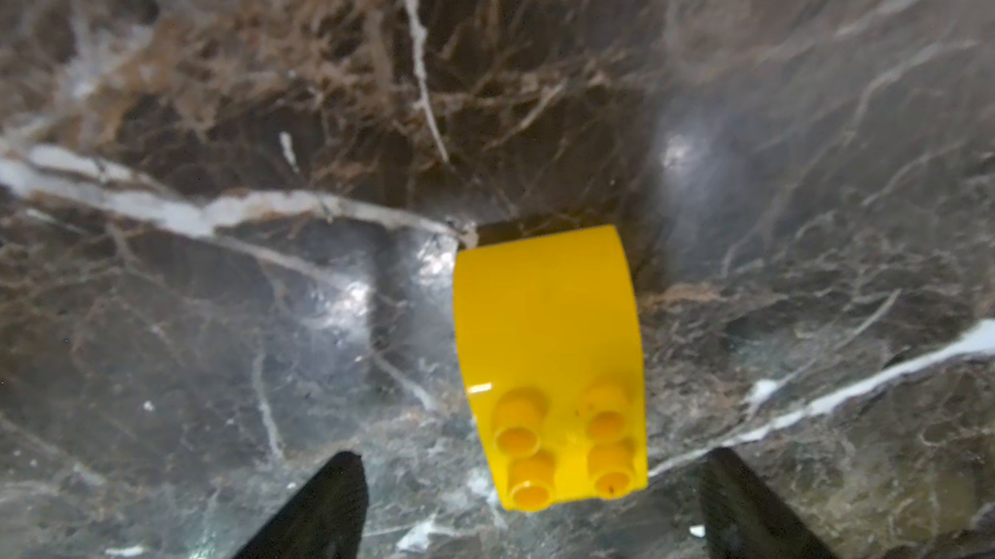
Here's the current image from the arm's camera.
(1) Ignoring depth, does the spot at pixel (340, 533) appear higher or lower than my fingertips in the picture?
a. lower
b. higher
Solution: a. lower
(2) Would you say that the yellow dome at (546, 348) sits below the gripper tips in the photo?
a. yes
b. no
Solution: b. no
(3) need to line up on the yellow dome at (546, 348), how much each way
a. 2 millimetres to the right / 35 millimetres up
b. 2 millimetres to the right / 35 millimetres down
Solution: a. 2 millimetres to the right / 35 millimetres up
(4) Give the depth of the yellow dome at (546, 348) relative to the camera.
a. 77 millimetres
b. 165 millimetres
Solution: a. 77 millimetres
